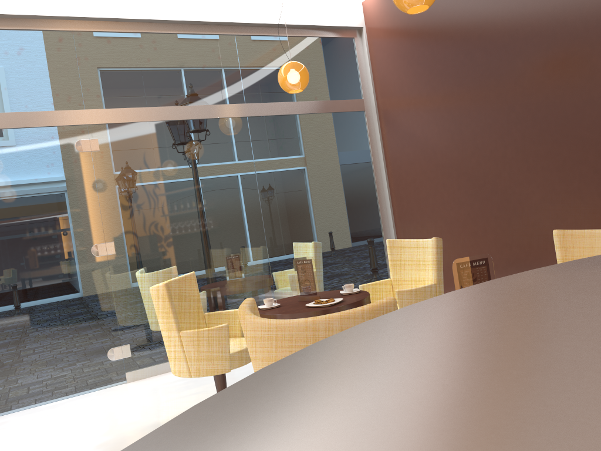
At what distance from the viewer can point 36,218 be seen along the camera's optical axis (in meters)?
4.73

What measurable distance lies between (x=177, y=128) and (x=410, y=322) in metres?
4.84

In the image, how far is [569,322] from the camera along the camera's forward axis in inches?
28.6

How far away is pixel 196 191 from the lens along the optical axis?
212 inches

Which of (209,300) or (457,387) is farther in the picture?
(209,300)

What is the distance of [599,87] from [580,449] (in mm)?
4055

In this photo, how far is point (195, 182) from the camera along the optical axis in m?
5.39

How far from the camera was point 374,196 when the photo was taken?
635 centimetres

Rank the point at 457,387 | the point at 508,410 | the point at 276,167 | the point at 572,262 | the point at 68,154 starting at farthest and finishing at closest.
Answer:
the point at 276,167 → the point at 68,154 → the point at 572,262 → the point at 457,387 → the point at 508,410

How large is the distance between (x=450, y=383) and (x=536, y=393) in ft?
0.29

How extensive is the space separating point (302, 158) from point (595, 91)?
3.04 metres

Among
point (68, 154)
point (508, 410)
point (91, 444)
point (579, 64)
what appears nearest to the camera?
point (508, 410)

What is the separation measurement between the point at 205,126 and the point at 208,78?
52 centimetres

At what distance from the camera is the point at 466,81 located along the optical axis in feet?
16.4

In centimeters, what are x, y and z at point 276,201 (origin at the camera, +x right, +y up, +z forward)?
(-27, 27, 578)

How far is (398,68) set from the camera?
232 inches

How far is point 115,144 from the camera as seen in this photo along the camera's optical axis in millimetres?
5067

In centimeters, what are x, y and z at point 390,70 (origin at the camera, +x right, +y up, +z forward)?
(104, 180, 602)

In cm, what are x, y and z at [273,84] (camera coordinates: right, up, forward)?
(-30, 159, 585)

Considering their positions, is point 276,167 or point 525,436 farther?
point 276,167

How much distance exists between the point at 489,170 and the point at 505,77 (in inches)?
33.2

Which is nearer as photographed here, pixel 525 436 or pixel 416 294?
pixel 525 436

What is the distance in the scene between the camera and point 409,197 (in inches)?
238
